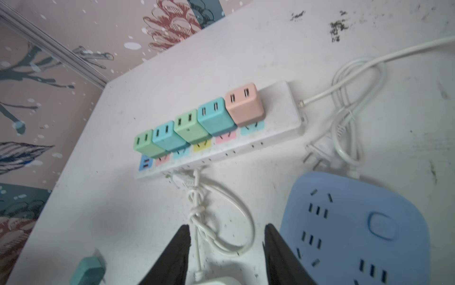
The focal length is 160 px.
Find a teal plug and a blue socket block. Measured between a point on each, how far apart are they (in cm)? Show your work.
Teal plug: at (88, 271), depth ≈ 26.0 cm
Blue socket block: at (354, 222), depth ≈ 13.4 cm
Offset in the image plane ≈ 36.0 cm
Depth offset = 26.0 - 13.4 = 12.6 cm
Distance = √(offset in the image plane² + depth offset²) = √(36.0² + 12.6²) = 38.1 cm
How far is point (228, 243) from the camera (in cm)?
20.3
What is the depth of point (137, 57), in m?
0.641
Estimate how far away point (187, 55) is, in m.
0.467
